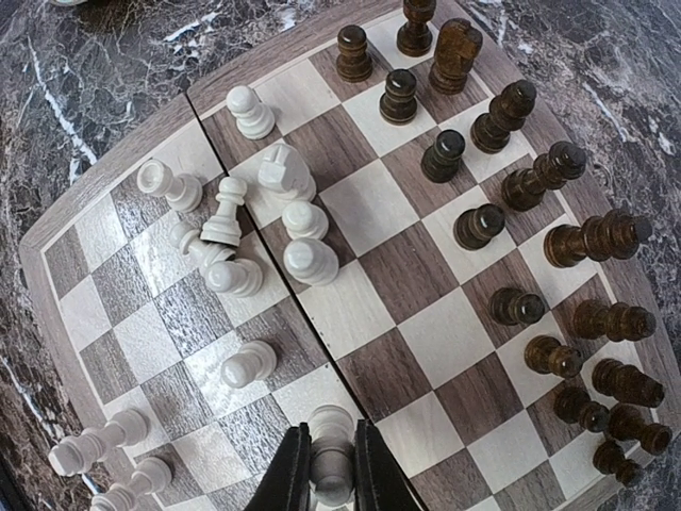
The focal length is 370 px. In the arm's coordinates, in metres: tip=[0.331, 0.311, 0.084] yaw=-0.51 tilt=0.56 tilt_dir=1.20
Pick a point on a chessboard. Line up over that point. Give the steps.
Chessboard: pixel (398, 343)
Spot straight below the gripper: (342, 398)
Offset right in the image ≈ 0.022 m
Offset up in the image ≈ 0.022 m
Image right, in the arm's axes = (cos(yaw), sin(yaw)) = (cos(-0.51), sin(-0.51)) = (0.873, -0.488)
Image up, in the arm's axes = (-sin(yaw), cos(yaw)) = (0.488, 0.873)
Move = offset right * image right + offset up * image up = 0.022 * (0.873, -0.488) + 0.022 * (0.488, 0.873) = (0.030, 0.008) m
Goal = tip + move = (0.331, 0.311) + (0.030, 0.008) = (0.361, 0.319) m
Distance to move = sqrt(0.030^2 + 0.008^2) = 0.031 m
Lined up before moving (within 0.02 m)? 0.031 >= 0.02, so no
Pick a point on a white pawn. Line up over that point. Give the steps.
White pawn: pixel (183, 192)
Spot straight below the gripper: (342, 398)
Offset right in the image ≈ -0.064 m
Offset up in the image ≈ 0.083 m
Image right, in the arm's axes = (cos(yaw), sin(yaw)) = (cos(-0.51), sin(-0.51)) = (0.873, -0.488)
Image up, in the arm's axes = (-sin(yaw), cos(yaw)) = (0.488, 0.873)
Move = offset right * image right + offset up * image up = -0.064 * (0.873, -0.488) + 0.083 * (0.488, 0.873) = (-0.015, 0.104) m
Goal = tip + move = (0.331, 0.311) + (-0.015, 0.104) = (0.316, 0.415) m
Distance to move = sqrt((-0.015)^2 + 0.104^2) = 0.105 m
Lined up before moving (within 0.02 m)? 0.105 >= 0.02, so no
